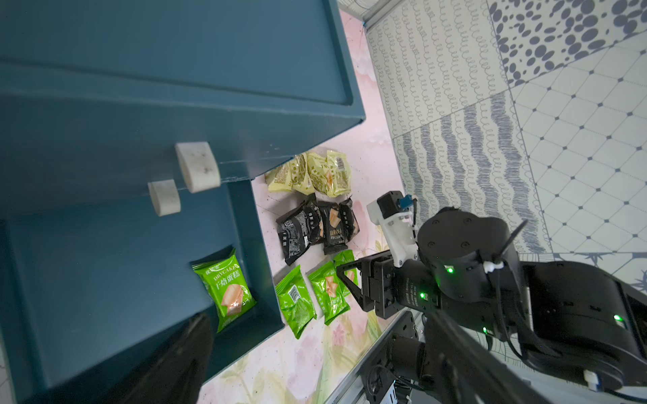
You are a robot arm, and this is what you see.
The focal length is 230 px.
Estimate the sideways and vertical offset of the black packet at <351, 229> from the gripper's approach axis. right: 60 mm, then down: 150 mm
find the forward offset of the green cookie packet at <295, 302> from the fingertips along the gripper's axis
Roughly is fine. 163 mm
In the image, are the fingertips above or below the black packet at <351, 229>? below
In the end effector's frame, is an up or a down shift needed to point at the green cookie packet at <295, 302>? down
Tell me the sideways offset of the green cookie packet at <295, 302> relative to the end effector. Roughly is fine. left: 34 mm
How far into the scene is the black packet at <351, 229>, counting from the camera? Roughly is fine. 417 mm
